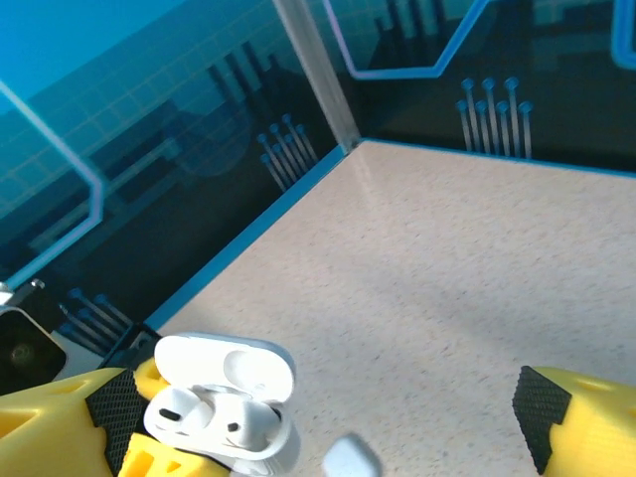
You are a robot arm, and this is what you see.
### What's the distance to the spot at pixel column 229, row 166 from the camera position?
I'd say 805 millimeters.

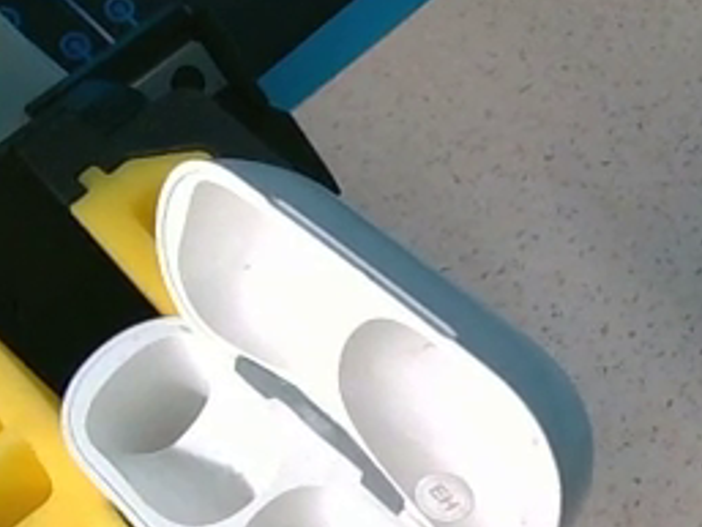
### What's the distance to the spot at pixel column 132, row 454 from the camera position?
I'd say 126 millimeters.

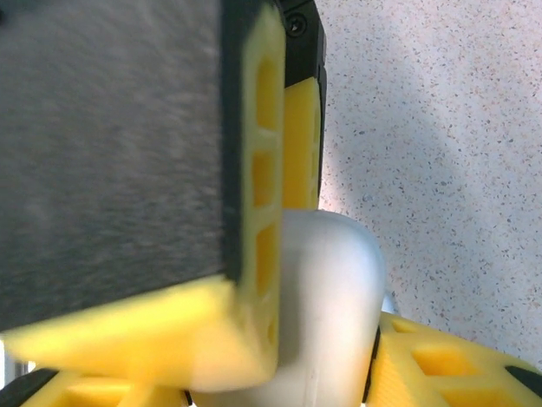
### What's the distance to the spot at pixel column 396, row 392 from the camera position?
I'd say 66 millimeters.

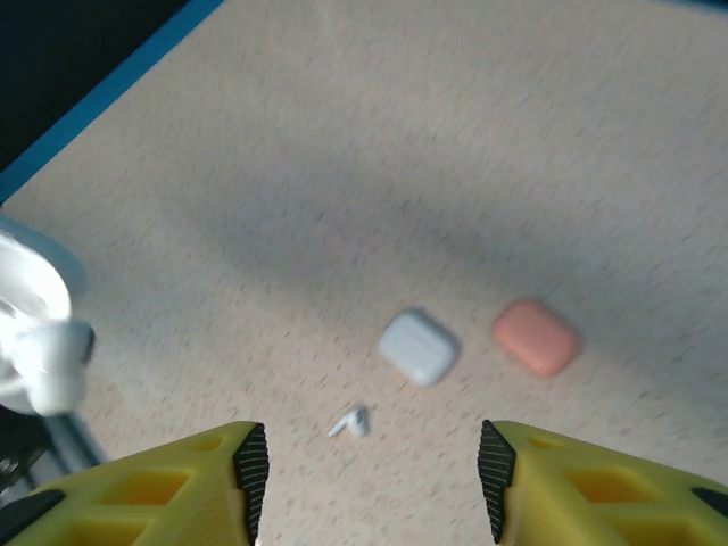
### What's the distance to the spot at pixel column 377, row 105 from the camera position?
I'd say 496 millimeters.

